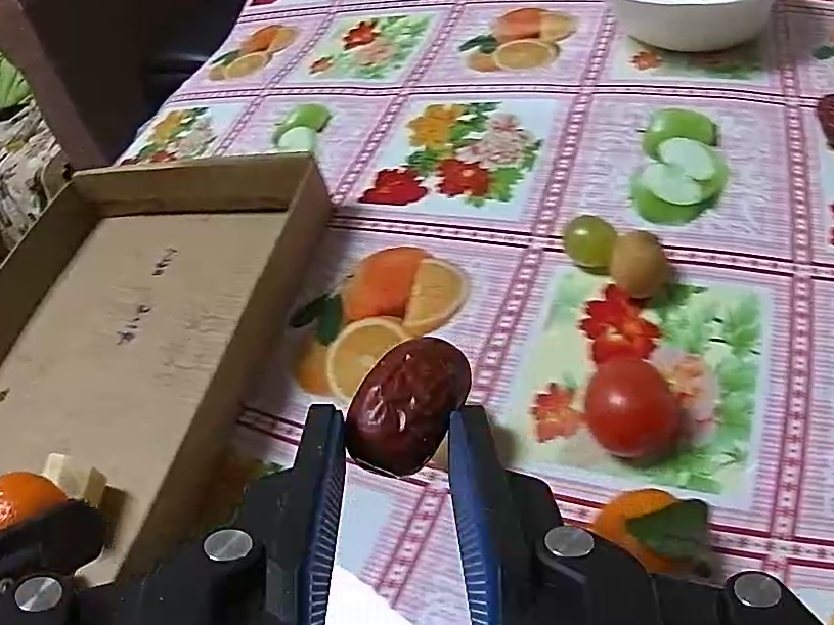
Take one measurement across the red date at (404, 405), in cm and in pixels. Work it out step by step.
True size ≈ 3.0 cm
Endpoints: (370, 468), (441, 340)
Size in the image = √((441 − 370)² + (468 − 340)²) = 146 px
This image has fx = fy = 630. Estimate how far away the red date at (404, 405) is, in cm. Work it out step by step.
Distance = focal length × true size ÷ size in the image = 630 × 3.0 ÷ 146 = 12.9 cm
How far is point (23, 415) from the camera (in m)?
0.300
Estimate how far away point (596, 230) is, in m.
0.259
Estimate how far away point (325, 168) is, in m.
0.382
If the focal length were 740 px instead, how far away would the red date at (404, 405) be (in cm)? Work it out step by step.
Distance = focal length × true size ÷ size in the image = 740 × 3.0 ÷ 146 = 15.2 cm
